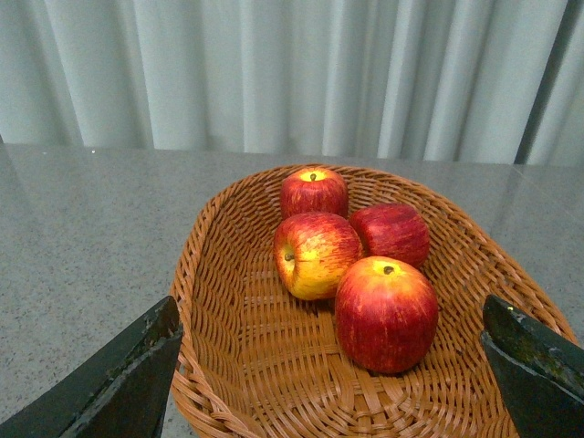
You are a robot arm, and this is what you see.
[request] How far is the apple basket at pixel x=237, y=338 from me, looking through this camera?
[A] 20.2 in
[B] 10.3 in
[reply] [B]
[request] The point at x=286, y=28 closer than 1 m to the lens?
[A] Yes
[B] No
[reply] [A]
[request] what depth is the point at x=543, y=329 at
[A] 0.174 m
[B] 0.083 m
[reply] [B]
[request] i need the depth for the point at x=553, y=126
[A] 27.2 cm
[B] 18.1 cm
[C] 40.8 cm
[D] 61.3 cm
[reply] [D]
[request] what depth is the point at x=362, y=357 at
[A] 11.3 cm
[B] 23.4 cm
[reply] [B]
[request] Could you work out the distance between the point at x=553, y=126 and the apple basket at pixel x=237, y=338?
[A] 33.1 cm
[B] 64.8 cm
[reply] [B]
